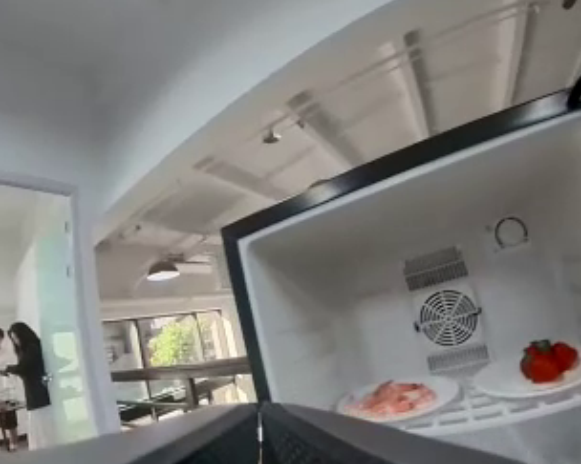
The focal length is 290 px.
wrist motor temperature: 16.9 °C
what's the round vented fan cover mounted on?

the back wall of the white compartment

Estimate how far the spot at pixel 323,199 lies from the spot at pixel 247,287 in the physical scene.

4.8 inches

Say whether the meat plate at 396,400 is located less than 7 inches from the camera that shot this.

no

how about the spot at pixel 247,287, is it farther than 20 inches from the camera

no

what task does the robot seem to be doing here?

It seems to be putting plates of food into a fridge-like compartment or taking them out.

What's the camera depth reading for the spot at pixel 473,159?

8.8 inches

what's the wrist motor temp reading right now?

The wrist motor temperature reads 16.9 °C.

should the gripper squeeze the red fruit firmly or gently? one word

Gently

